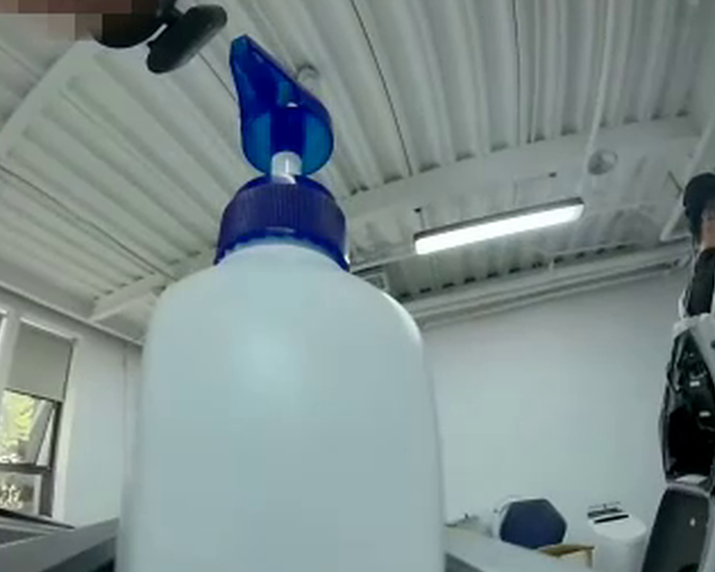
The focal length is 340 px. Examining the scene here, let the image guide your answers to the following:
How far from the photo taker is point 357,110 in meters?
1.895

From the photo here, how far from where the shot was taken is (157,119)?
164.0 centimetres

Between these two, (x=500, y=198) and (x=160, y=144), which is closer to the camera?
(x=160, y=144)

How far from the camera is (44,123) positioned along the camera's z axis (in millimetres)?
1374

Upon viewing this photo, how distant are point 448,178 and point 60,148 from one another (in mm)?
2436

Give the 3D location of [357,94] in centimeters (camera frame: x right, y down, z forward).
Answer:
(3.5, -103.4, 180.8)

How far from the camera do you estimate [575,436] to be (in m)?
2.848

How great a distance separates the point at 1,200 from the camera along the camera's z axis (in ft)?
5.344

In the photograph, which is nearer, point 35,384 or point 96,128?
point 96,128

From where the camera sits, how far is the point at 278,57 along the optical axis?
1535mm

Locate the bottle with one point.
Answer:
(268, 511)

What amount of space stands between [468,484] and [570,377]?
4.517 feet

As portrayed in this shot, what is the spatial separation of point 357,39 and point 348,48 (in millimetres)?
61

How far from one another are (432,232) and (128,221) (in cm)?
220.2

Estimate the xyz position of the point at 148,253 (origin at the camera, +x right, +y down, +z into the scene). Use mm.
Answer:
(-1752, -333, 2587)

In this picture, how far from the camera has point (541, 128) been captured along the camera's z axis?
2123 mm

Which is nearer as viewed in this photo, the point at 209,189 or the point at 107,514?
the point at 209,189

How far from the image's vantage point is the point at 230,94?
164.5 cm
